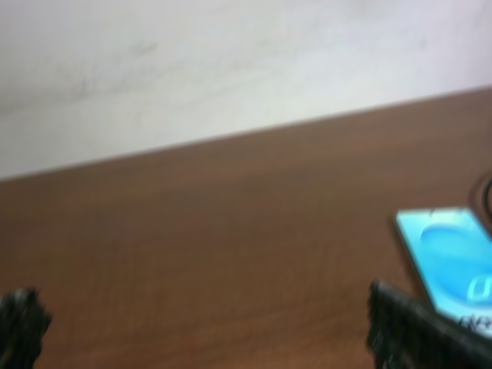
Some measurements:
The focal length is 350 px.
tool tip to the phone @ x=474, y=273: 28.6 cm
